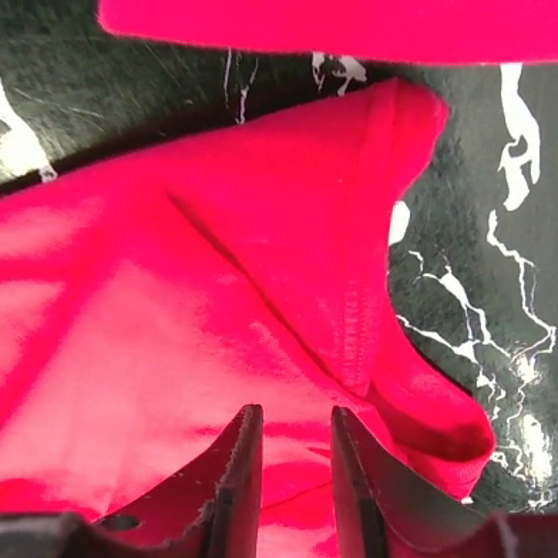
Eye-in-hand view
Measured sideways from the fingers, the position of the red fabric at (427, 32) is 2.9 centimetres right.
Counting only the direction the gripper points, the red fabric at (427, 32) is ahead of the jaw tips by 4.7 centimetres.
Aligning the TCP with the red cloth at (47, 348) requires a shift to the left.
The approach-axis offset between the TCP and the red cloth at (47, 348) is 4.4 centimetres.
